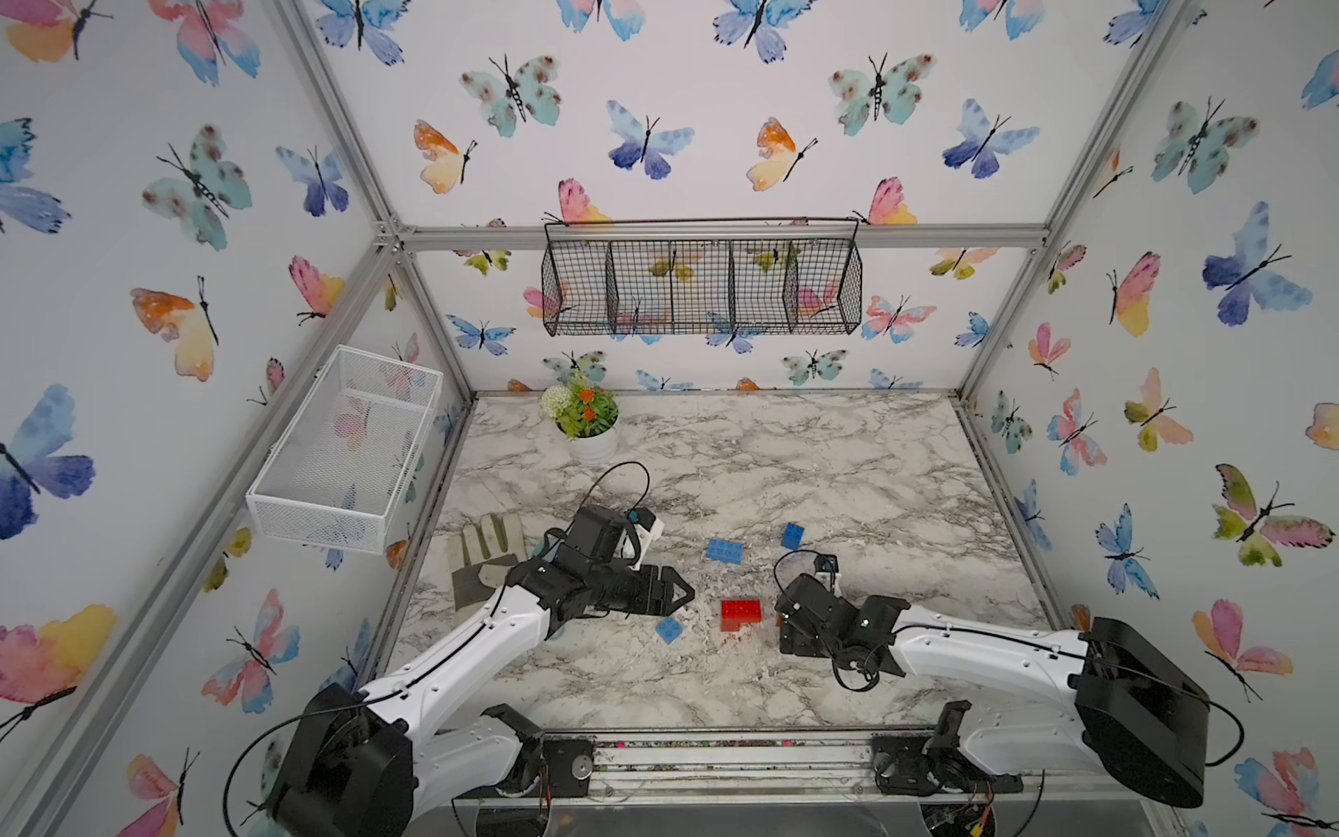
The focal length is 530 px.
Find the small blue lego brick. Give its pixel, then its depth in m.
(670, 628), 0.871 m
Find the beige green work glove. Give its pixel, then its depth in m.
(489, 549), 0.968 m
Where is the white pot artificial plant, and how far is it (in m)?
(588, 420), 0.991 m
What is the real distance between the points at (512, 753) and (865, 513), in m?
0.725
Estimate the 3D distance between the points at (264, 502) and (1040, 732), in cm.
87.3
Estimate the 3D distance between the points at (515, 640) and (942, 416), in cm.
102.8
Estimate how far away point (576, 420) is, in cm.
98.4
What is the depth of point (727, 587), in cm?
92.6
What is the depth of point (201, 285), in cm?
62.4
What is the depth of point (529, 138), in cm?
84.5
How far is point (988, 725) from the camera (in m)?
0.609
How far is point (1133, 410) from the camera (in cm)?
79.7
